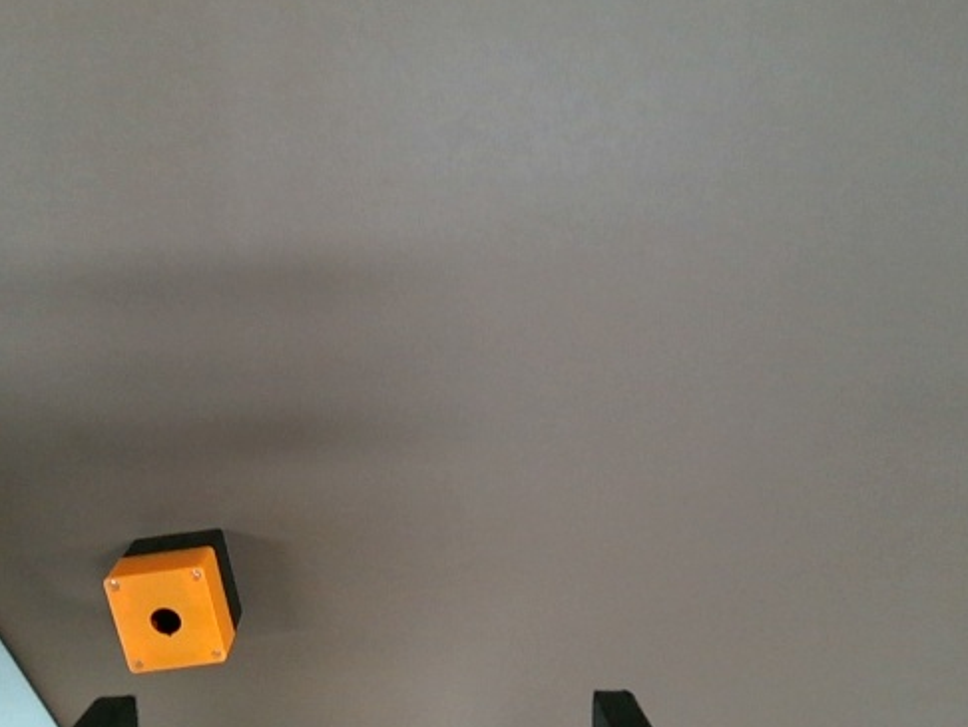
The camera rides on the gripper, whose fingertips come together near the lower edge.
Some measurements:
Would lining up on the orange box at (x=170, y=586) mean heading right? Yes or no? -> No.
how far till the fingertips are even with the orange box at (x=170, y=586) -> 367 mm.
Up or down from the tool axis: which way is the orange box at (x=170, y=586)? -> Down.
